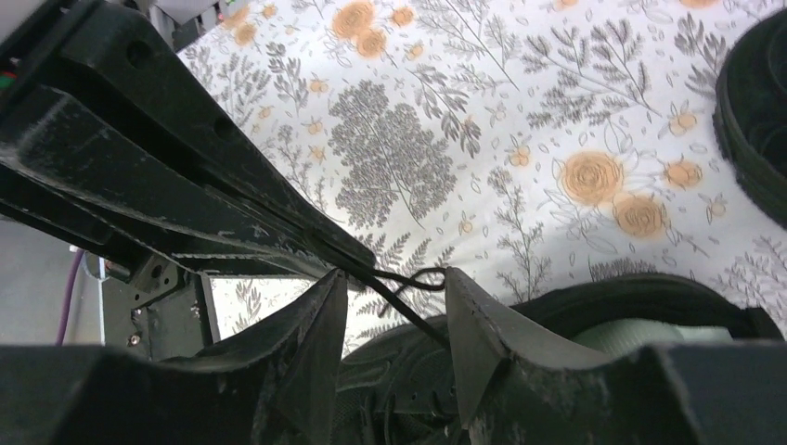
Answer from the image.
The black shoe near (397, 408) is located 9.9 cm from the end effector's fingertips.
